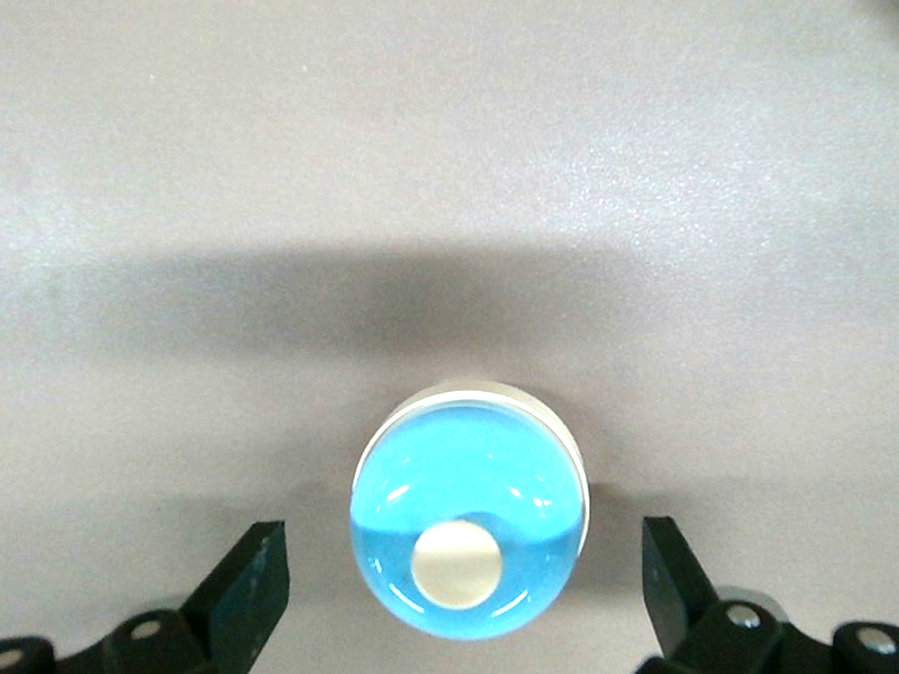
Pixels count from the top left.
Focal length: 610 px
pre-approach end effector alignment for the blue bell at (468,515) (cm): 0.3 right and 1.8 up
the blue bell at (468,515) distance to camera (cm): 13.3
